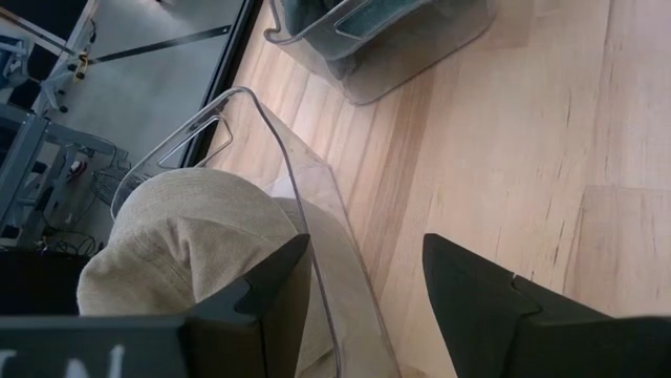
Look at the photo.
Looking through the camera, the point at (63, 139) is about 2.2 meters away.
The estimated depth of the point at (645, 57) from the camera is 0.2 meters.
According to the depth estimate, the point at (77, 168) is 2.5 meters from the camera.
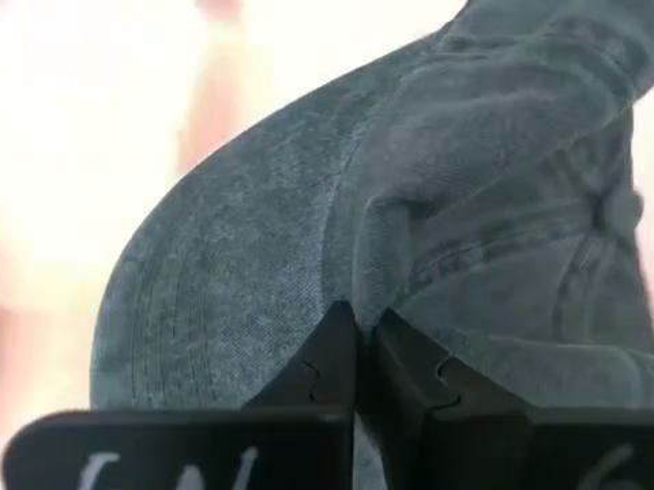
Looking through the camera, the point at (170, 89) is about 0.2 meters away.
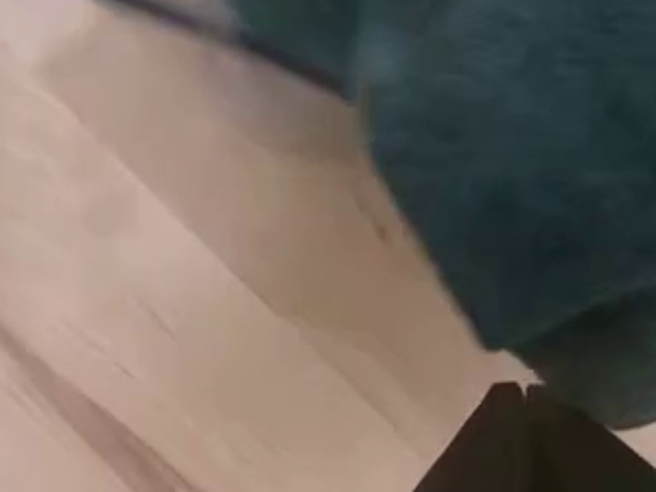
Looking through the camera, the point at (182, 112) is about 0.2 meters away.
